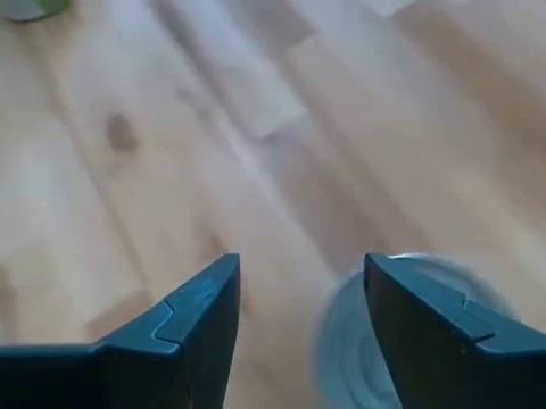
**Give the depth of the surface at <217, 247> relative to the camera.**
Somewhere near 21.0 centimeters.

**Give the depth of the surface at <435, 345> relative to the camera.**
Somewhere near 6.9 centimeters.

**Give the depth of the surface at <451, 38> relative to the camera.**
Somewhere near 24.0 centimeters.

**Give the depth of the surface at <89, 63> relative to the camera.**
Somewhere near 26.7 centimeters.

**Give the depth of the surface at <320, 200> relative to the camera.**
Somewhere near 21.3 centimeters.

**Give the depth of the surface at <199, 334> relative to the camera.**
Somewhere near 6.4 centimeters.

